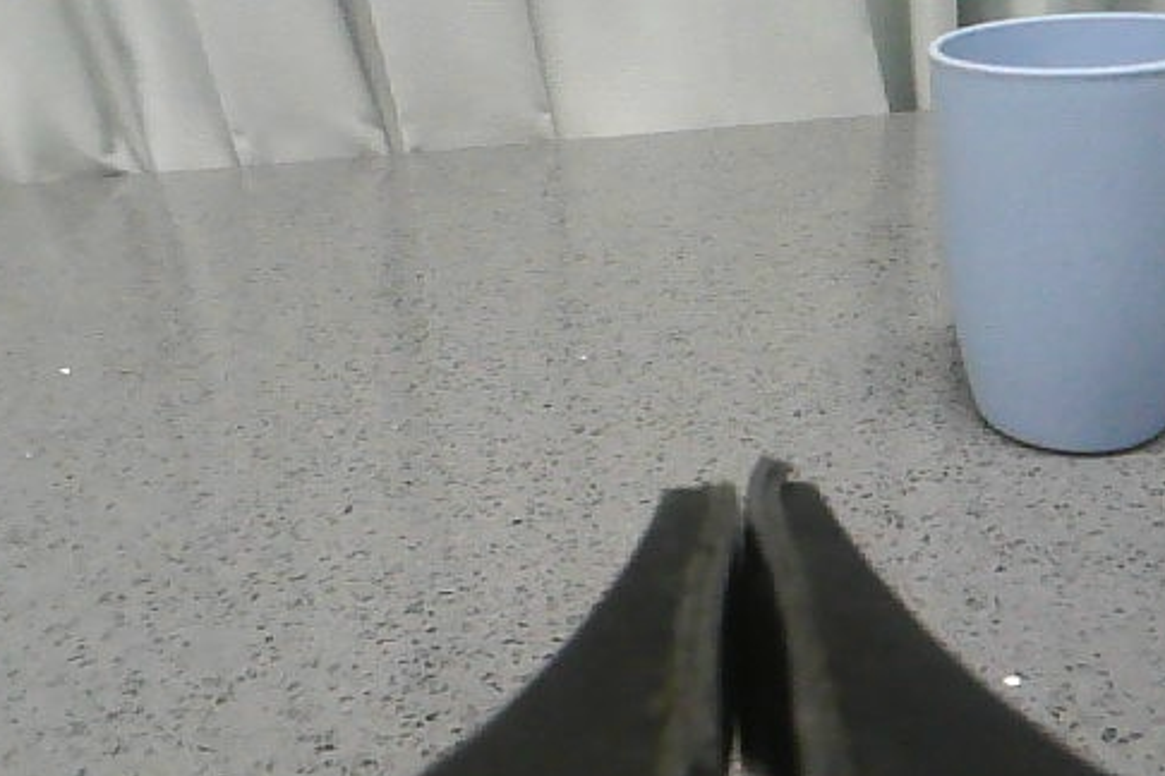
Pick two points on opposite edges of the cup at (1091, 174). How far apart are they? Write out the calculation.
Real size ≈ 12.1 cm
Edge pixels: (1091, 13), (1091, 451)
Apparent size = 451 − 13 = 438 px
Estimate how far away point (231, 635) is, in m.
0.267
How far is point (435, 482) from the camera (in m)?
0.324
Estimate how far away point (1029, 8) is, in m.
0.684
